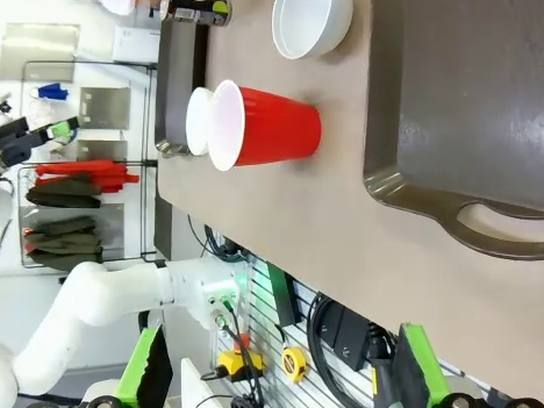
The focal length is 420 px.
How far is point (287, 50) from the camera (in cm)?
44.6
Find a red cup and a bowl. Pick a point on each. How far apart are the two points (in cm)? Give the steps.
Red cup: pixel (259, 127), depth ≈ 41.7 cm
Bowl: pixel (313, 5), depth ≈ 45.5 cm
Gap across the image ≈ 17.2 cm
Depth gap = 45.5 - 41.7 = 3.8 cm
Straight-line distance = √(gap across the image² + depth gap²) = √(17.2² + 3.8²) = 17.6 cm
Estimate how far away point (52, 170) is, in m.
3.893
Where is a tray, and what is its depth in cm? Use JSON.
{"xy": [507, 68], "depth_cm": 25.9}
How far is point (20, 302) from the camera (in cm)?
413.2
